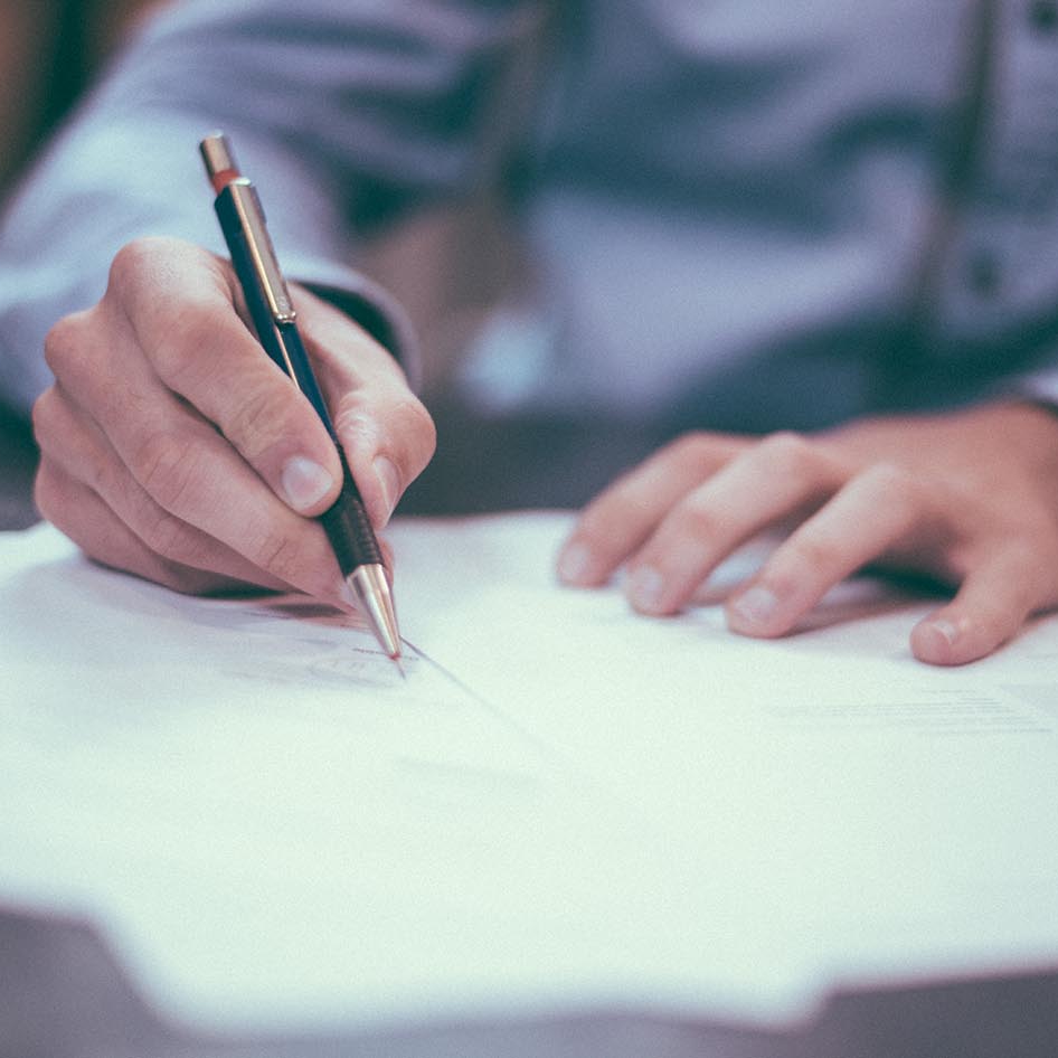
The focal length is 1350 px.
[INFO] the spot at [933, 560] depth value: 382 mm
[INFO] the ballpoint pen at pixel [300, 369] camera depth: 322 mm
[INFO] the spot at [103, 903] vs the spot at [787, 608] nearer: the spot at [103, 903]
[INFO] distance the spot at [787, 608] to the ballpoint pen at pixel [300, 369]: 133 mm
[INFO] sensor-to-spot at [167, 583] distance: 339 mm
